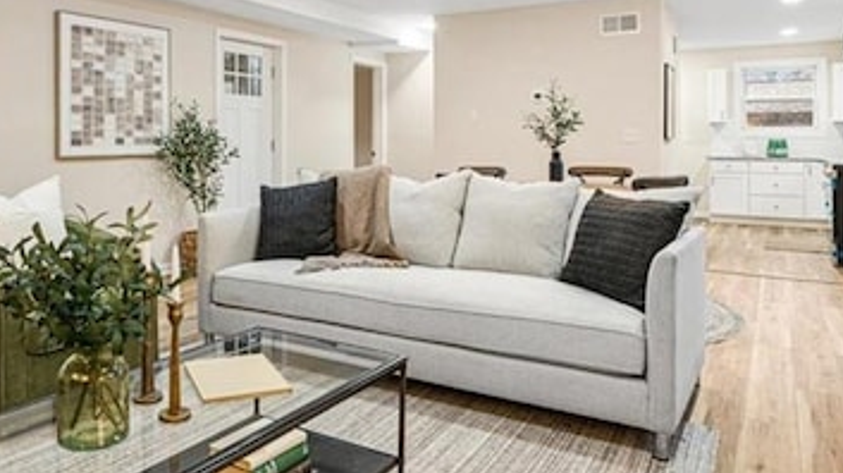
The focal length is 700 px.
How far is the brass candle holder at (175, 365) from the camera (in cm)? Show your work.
Edge pixels: (176, 295), (175, 424)
True size ≈ 34.2 cm
Size in pixels = √((176 - 175)² + (424 - 295)²) = 129 px
Distance from the camera = focal length × true size / size in pixels = 700 × 34.2 / 129 = 185.6 cm
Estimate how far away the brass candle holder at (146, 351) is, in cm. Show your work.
Edge pixels: (149, 301), (149, 404)
True size ≈ 28.6 cm
Size in pixels = 404 - 301 = 103 px
Distance from the camera = focal length × true size / size in pixels = 700 × 28.6 / 103 = 194.4 cm
